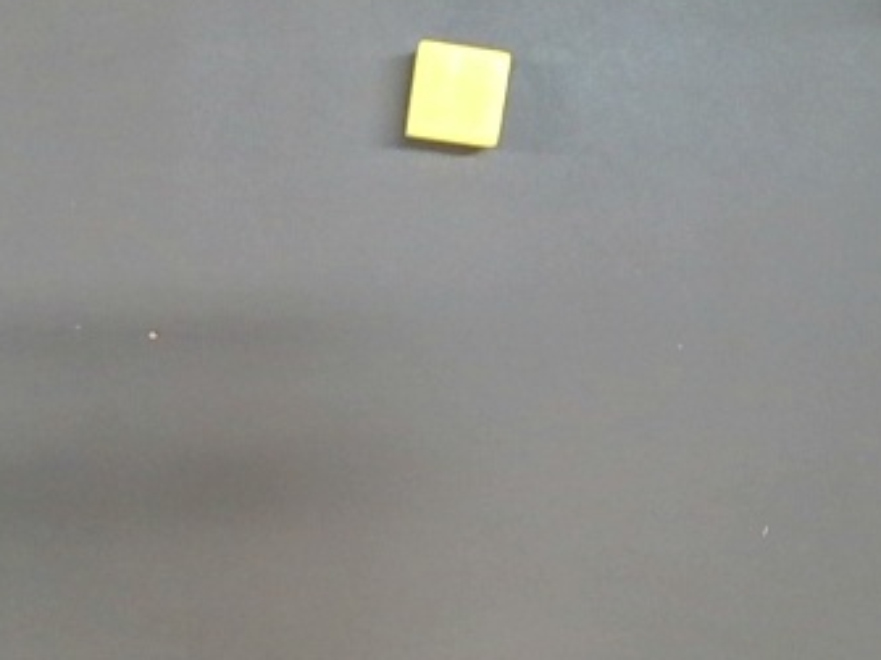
Width of the yellow block at (461, 82) please. Answer in a sentence. Side to side, the width of the yellow block at (461, 82) is about 49 mm.
